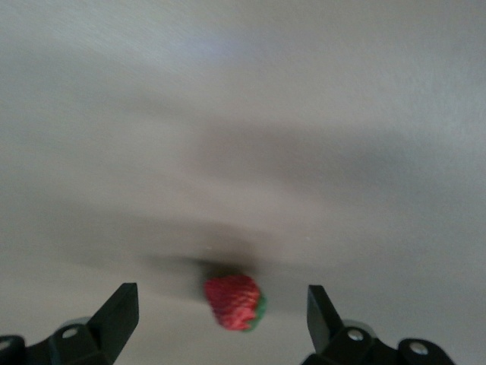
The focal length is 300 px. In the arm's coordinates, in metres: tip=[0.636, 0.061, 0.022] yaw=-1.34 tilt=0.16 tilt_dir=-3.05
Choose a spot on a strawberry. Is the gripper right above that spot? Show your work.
Strawberry: pixel (237, 300)
Spot straight below the gripper: (227, 271)
Gap right in the image ≈ 0.006 m
Gap up in the image ≈ -0.009 m
Image right, in the arm's axes = (cos(yaw), sin(yaw)) = (cos(-1.34), sin(-1.34)) = (0.229, -0.973)
Image up, in the arm's axes = (-sin(yaw), cos(yaw)) = (0.973, 0.229)
Move = gap right × image right + gap up × image up = 0.006 × (0.229, -0.973) + (-0.009) × (0.973, 0.229) = (-0.007, -0.008) m
New position = tip + move = (0.636, 0.061) + (-0.007, -0.008) = (0.629, 0.053) m
Distance to move = √((-0.007)² + (-0.008)²) = 0.011 m
Lined up (within 0.02 m)? 0.011 < 0.02, so yes
